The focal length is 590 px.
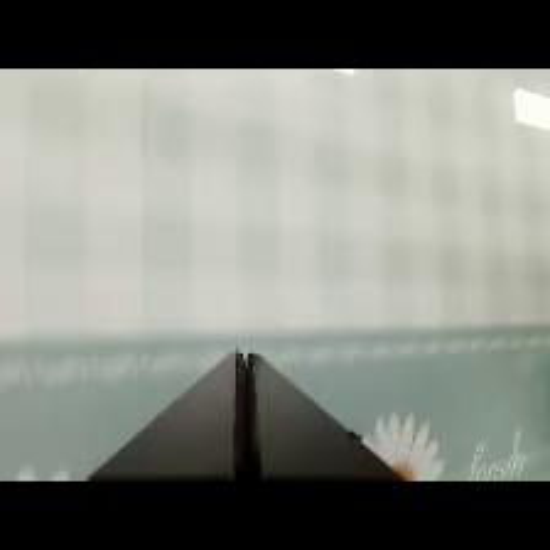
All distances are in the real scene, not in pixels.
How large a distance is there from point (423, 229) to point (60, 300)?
35.5cm

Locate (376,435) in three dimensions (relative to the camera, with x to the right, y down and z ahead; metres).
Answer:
(0.103, 0.130, 0.505)

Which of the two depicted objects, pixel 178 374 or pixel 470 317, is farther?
pixel 470 317

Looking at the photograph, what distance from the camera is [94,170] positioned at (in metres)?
0.39

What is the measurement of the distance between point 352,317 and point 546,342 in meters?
0.29

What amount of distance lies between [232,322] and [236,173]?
115 millimetres

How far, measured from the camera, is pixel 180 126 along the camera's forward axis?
43.0 cm

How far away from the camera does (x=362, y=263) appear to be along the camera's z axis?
520 mm

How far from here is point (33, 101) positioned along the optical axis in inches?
14.60

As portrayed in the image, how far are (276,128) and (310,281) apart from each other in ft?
0.42

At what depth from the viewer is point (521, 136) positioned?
68.5 cm

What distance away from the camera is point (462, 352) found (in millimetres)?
582

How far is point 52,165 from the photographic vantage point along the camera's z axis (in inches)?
14.77

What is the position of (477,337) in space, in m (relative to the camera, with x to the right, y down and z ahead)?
(0.224, 0.054, 0.597)

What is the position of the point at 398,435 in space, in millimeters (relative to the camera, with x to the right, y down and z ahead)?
(126, 133, 519)

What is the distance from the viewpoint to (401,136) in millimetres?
566

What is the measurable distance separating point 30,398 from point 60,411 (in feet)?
0.07

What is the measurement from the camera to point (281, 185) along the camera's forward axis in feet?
1.57

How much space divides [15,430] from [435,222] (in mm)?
420

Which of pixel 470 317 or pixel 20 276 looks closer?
pixel 20 276

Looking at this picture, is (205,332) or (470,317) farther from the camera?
(470,317)
